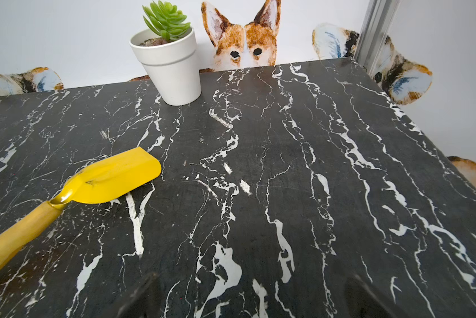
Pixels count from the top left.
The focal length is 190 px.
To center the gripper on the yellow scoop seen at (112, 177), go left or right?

left

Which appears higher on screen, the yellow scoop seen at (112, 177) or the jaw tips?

the yellow scoop seen at (112, 177)

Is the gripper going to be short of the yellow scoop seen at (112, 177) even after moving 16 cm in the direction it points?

no

